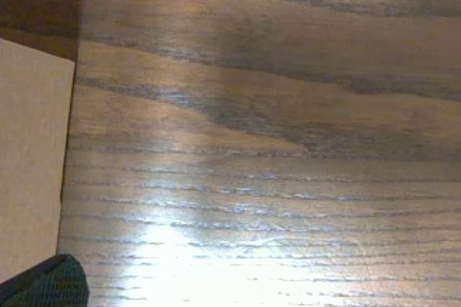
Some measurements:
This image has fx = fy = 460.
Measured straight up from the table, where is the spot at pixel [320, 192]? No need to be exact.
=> 0 millimetres.
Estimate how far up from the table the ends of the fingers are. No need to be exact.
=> 56 millimetres.
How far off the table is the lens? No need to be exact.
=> 152 millimetres.
